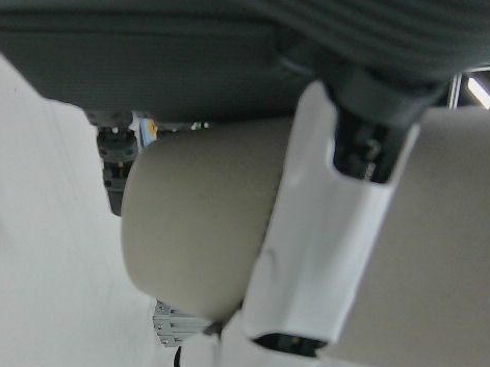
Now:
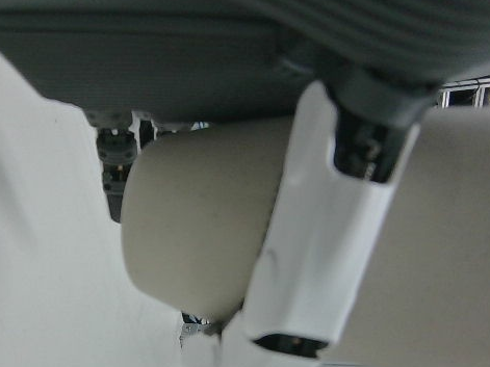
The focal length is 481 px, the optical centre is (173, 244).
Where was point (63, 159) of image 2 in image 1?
[25, 132]
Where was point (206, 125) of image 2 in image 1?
moved
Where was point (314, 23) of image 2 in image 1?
on the gripper
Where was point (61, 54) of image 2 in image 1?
on the gripper
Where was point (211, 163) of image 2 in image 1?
moved
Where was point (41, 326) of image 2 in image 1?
[0, 303]
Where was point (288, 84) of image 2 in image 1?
on the gripper
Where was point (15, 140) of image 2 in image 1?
out of view
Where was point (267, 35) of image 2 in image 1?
on the gripper
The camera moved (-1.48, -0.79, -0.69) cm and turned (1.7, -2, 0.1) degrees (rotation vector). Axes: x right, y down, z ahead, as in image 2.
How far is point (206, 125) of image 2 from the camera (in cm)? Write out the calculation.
Match in image 1: it moved, so can't triangulate
Depth by eye ~ 10.6 cm
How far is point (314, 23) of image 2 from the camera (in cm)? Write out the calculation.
Match in image 1: it moves with the camera, so can't triangulate
Depth by eye ~ 6.1 cm
